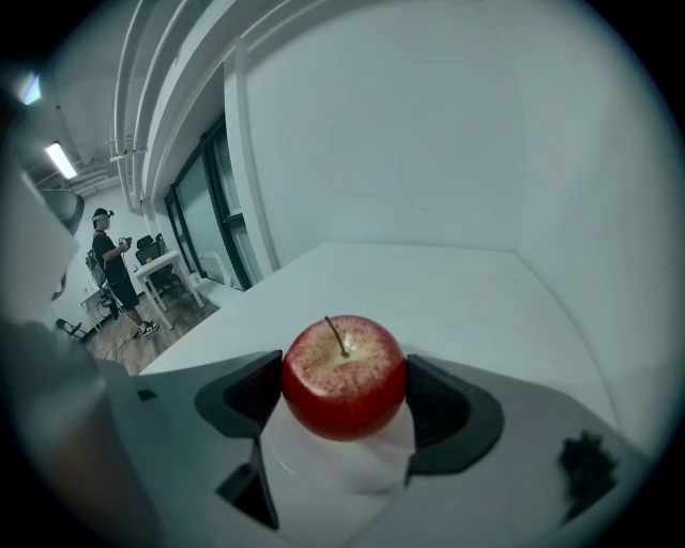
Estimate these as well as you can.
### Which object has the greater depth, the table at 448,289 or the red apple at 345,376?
Looks like the table.

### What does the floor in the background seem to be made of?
Wood or wood-look planks

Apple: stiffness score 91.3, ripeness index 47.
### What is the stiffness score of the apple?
91.3

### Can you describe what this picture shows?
A gripper holds a red apple above a white surface, while a person in dark clothes stands in the background of a room with pale walls.

